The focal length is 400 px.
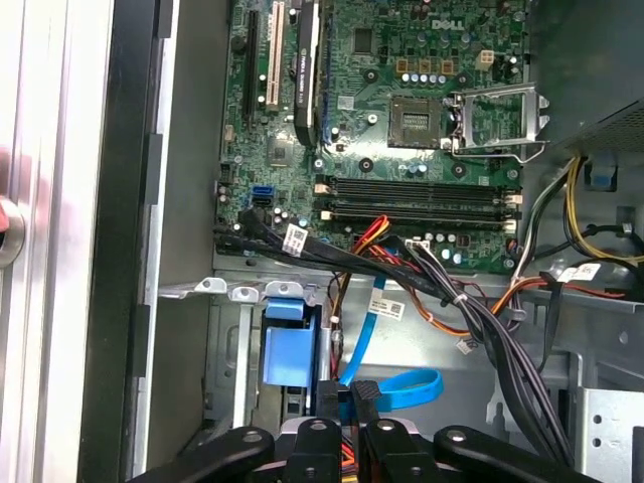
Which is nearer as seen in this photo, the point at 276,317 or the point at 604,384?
the point at 276,317

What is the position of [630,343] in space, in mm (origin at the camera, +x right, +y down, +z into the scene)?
(152, 48, 193)

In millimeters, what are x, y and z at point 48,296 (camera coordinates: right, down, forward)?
(-241, 45, 352)

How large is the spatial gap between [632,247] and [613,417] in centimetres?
20.9

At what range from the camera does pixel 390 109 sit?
0.325 metres

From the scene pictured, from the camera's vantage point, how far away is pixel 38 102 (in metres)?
0.356

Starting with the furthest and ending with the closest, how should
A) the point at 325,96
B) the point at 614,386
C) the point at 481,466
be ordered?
the point at 325,96, the point at 614,386, the point at 481,466

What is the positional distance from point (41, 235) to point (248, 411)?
0.285 metres

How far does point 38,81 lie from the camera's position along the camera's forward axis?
0.356m

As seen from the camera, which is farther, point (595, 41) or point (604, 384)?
point (595, 41)

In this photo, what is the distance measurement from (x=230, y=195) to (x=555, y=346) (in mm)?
258

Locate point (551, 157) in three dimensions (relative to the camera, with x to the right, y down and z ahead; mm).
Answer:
(184, -70, 313)

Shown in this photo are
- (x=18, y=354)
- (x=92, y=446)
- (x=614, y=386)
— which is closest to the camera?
(x=92, y=446)

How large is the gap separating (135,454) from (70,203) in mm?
263

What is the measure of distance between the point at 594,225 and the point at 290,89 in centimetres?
27.4

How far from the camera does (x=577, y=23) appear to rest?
269 mm

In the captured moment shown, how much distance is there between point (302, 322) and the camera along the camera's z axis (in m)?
0.188

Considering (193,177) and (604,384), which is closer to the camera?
(604,384)

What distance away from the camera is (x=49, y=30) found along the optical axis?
1.176ft

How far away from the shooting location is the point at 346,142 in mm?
327

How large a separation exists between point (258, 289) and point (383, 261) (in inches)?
4.32

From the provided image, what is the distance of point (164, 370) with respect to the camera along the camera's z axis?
23.8 cm

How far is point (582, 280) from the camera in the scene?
0.233 meters
